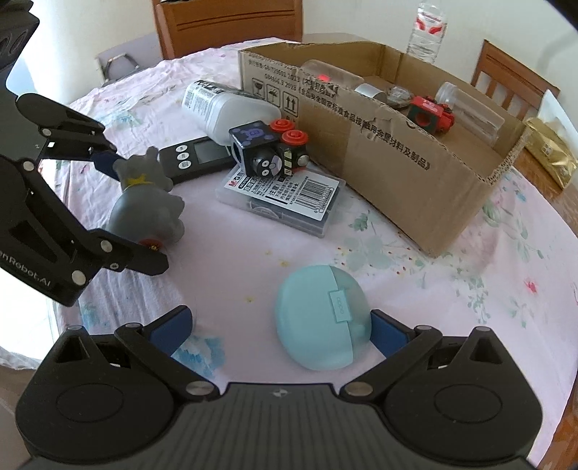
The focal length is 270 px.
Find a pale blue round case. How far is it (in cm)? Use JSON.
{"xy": [322, 309], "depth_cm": 12.0}
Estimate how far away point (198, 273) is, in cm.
16.4
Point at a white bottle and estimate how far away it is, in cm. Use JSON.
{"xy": [424, 46], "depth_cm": 34.7}
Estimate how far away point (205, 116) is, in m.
0.195
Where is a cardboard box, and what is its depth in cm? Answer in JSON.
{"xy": [430, 185], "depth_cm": 13.7}
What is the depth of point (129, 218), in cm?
14.1
